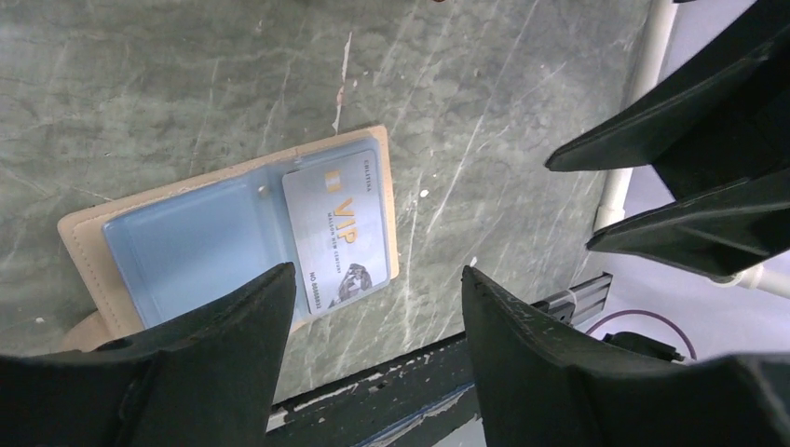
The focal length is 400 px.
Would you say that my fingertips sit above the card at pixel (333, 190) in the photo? no
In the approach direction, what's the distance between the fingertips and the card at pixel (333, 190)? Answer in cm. 6.8 cm
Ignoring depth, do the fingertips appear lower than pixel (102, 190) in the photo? yes
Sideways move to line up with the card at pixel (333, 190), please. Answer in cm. 2.7 cm left
